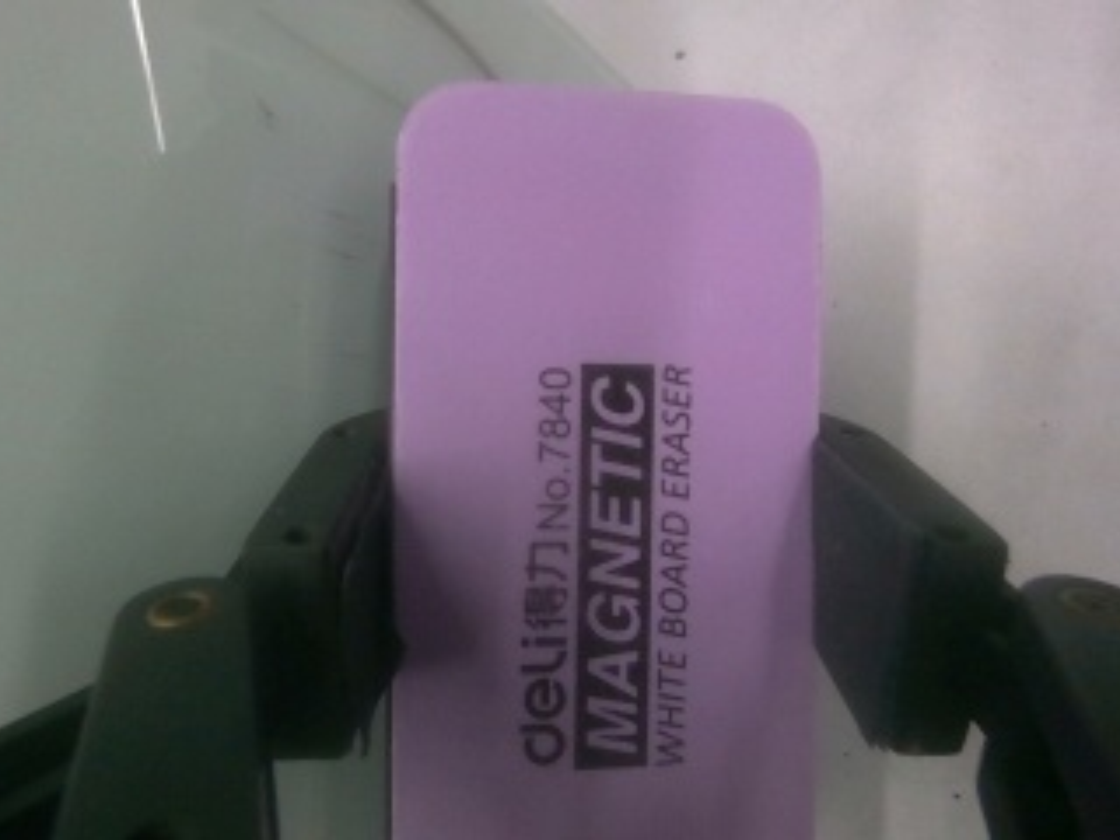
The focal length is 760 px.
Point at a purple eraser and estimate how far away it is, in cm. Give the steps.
Location: (607, 271)
Edges: (393, 461), (810, 461)
Size in pixels = 810 - 393 = 417 px
Actual size ≈ 4.4 cm
Depth = focal length * actual size / size in pixels = 760 * 4.4 / 417 = 8.0 cm
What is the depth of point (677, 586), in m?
0.08
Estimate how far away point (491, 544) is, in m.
0.08
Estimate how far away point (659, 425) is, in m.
0.08
